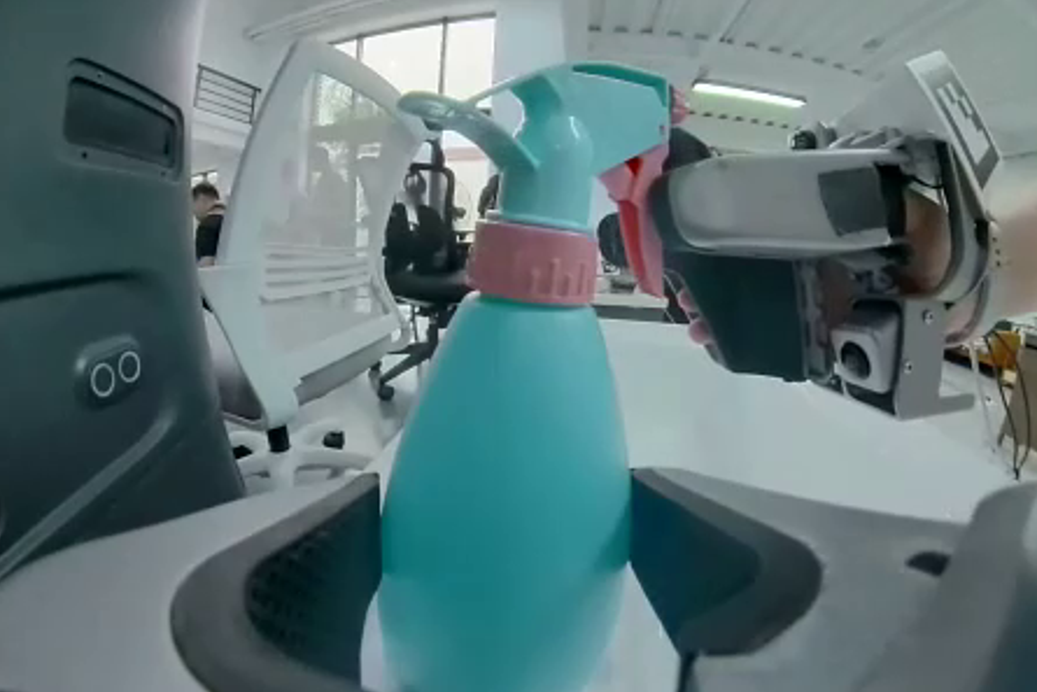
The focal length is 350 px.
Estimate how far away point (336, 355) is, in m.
0.554
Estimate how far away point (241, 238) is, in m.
0.408
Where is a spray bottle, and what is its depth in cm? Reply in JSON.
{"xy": [502, 418], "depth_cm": 6.4}
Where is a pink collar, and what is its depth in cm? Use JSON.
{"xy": [532, 269], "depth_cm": 6.6}
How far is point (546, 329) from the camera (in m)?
0.067
